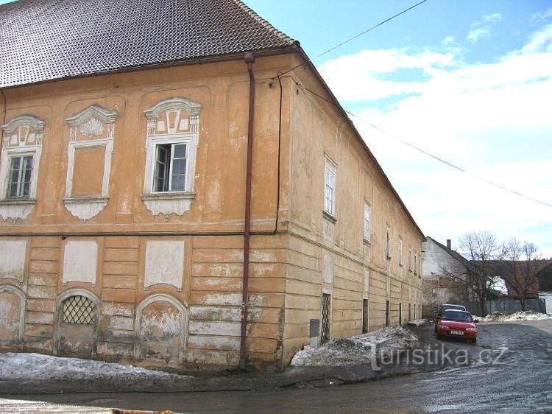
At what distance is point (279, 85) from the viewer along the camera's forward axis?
1221 centimetres

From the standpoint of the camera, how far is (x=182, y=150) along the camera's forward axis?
509 inches

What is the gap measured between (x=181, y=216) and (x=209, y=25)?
544 centimetres

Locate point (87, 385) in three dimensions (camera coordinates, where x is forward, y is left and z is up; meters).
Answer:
(9.84, 3.46, -3.27)

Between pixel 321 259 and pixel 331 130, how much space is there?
4005mm

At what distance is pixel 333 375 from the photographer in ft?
36.4

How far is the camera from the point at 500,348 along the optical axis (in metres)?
19.7

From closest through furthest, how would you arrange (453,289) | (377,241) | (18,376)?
(18,376)
(377,241)
(453,289)

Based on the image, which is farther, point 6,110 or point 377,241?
point 377,241

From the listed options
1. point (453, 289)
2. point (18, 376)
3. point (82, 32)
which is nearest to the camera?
point (18, 376)

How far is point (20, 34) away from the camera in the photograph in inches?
704

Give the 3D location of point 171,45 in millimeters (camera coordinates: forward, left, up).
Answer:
(13781, 2670, 4142)

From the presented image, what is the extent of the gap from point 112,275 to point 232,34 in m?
6.59

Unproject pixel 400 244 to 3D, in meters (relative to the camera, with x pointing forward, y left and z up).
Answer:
(31.08, -7.21, -2.19)

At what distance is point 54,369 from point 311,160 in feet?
25.0

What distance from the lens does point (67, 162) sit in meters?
13.9

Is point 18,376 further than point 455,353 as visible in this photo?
No

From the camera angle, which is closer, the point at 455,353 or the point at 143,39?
the point at 143,39

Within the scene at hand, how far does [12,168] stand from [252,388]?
30.8 feet

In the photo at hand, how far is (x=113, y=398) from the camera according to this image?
28.5 ft

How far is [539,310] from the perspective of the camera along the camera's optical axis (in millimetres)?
54688

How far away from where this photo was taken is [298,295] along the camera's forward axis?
1236 centimetres

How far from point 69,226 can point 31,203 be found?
57.5 inches
